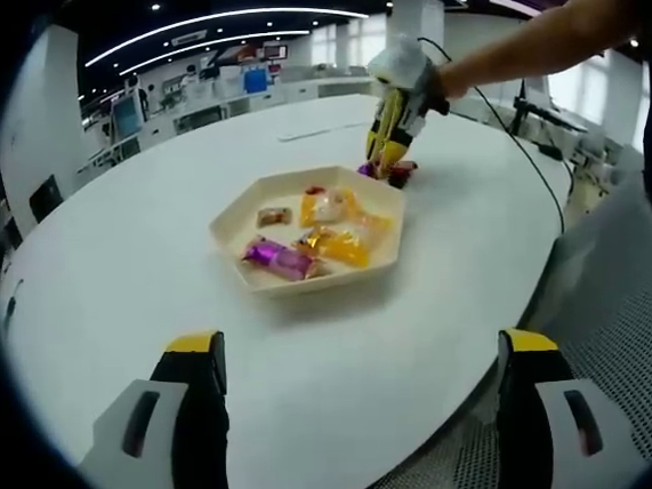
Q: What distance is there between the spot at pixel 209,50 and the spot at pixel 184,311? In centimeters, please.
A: Just about 700.7 cm.
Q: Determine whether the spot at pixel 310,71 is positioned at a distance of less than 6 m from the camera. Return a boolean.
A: True
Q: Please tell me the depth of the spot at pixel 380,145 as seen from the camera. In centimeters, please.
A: I'd say 35.0 cm.
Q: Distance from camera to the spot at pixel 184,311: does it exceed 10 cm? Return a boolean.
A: True
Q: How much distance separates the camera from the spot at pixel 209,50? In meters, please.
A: It's about 4.155 m away.
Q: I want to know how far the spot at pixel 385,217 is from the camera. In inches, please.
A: 10.9 in from the camera.
